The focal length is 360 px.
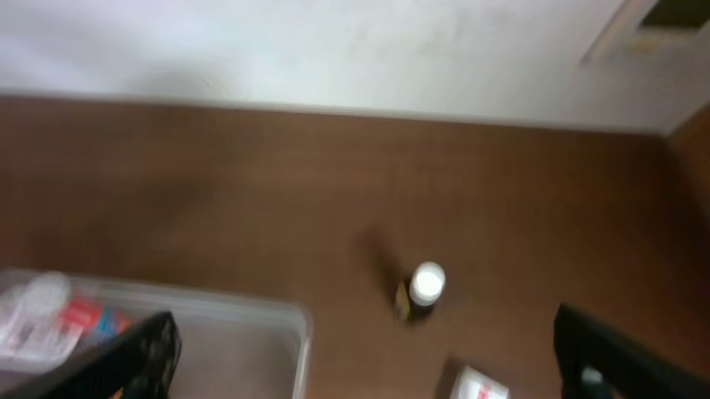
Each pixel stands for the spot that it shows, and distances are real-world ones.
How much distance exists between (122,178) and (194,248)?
0.564 feet

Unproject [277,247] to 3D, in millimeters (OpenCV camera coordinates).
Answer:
(-100, 67, 488)

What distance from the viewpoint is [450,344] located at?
1.438 feet

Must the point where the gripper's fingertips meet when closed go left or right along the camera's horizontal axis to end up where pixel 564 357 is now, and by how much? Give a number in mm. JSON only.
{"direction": "right", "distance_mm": 50}

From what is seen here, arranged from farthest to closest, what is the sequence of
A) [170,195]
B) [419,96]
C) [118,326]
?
1. [419,96]
2. [170,195]
3. [118,326]

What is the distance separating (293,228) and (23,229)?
0.355 meters

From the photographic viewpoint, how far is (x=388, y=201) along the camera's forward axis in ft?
1.780

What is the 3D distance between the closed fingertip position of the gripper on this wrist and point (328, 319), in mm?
369

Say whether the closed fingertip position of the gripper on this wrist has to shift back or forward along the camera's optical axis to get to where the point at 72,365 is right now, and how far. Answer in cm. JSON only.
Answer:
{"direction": "back", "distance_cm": 3.2}

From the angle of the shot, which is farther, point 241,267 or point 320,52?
point 320,52

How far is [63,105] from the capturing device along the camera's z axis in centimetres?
60.1

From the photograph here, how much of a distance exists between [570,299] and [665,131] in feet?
1.390

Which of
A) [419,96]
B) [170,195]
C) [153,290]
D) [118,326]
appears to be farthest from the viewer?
[419,96]

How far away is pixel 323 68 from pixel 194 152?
24.2cm

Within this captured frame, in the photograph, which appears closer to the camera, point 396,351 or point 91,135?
point 396,351

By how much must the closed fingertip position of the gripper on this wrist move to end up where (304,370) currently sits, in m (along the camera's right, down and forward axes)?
(-0.053, 0.158, 0.306)

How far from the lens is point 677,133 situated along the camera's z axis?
0.648 m

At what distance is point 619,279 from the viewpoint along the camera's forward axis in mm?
501

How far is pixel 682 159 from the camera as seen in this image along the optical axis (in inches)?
24.81

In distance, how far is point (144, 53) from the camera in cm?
53.6

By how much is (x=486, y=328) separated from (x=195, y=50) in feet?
1.839

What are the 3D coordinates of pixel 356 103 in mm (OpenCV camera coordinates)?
(8, -162, 615)

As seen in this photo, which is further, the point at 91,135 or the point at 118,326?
the point at 91,135

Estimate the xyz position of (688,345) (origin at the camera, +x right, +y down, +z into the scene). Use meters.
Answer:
(0.434, 0.190, 0.461)

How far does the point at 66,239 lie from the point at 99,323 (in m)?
0.160

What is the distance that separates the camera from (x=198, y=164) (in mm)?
557

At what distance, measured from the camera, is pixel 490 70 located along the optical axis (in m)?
0.552
